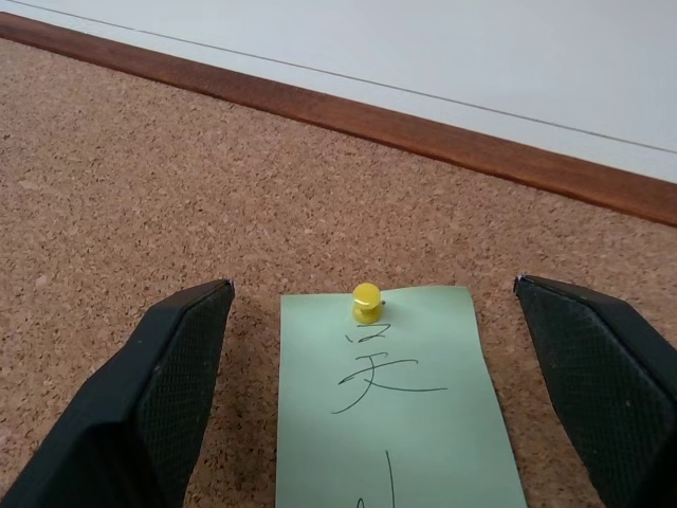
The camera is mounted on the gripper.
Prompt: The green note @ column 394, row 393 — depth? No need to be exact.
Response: 10 centimeters

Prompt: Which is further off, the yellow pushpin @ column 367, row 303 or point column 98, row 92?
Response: point column 98, row 92

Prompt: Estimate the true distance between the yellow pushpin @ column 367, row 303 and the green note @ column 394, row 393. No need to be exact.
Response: 2 centimeters

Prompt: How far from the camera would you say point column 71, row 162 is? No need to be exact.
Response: 15 centimeters

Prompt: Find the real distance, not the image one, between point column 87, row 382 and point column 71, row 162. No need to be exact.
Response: 12 centimeters

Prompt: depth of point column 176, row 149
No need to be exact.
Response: 15 centimeters

